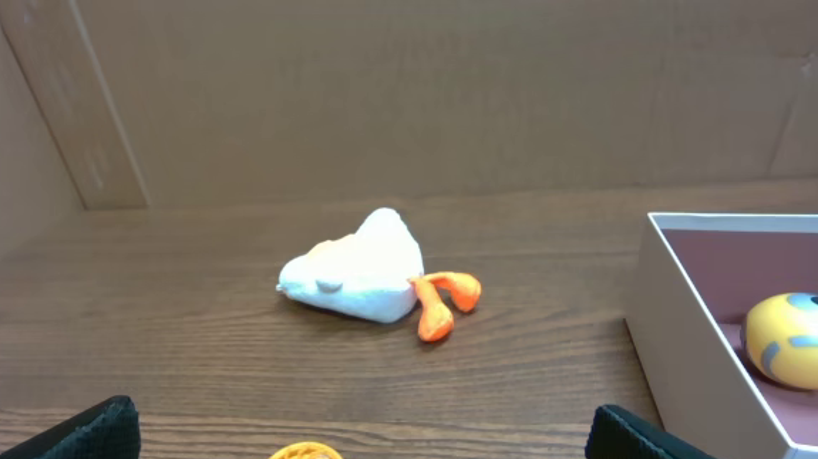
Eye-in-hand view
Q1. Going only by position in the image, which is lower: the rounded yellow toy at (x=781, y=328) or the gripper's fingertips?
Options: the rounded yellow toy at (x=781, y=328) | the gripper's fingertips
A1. the gripper's fingertips

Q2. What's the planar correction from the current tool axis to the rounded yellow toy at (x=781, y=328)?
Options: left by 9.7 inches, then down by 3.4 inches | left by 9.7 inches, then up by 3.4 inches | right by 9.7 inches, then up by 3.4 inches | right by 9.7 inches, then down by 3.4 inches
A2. right by 9.7 inches, then down by 3.4 inches

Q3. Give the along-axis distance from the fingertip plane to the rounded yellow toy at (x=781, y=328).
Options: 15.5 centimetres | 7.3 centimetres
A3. 15.5 centimetres

